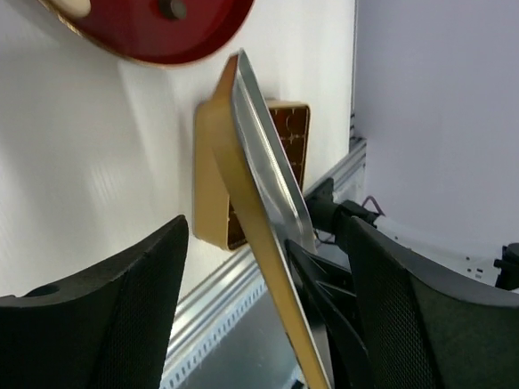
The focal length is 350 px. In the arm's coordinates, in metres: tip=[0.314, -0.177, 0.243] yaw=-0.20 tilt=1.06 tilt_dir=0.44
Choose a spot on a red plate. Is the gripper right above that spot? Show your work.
Red plate: at (159, 12)
Spot straight below the gripper: (250, 215)
Offset right in the image: about 0.134 m (measured parallel to the ground, though from here the point appears left of the landing spot)
Offset up in the image: about 0.108 m
Image right, in the arm's axes = (cos(yaw), sin(yaw)) = (cos(-0.20), sin(-0.20)) = (0.980, -0.199)
Image up, in the arm's axes = (-sin(yaw), cos(yaw)) = (0.199, 0.980)
Move = offset right * image right + offset up * image up = 0.134 * (0.980, -0.199) + 0.108 * (0.199, 0.980) = (0.153, 0.079) m
Goal = tip + move = (0.314, -0.177) + (0.153, 0.079) = (0.467, -0.098) m
Length of the move = sqrt(0.153^2 + 0.079^2) = 0.172 m
Lined up (within 0.02 m)? 0.172 >= 0.02, so no
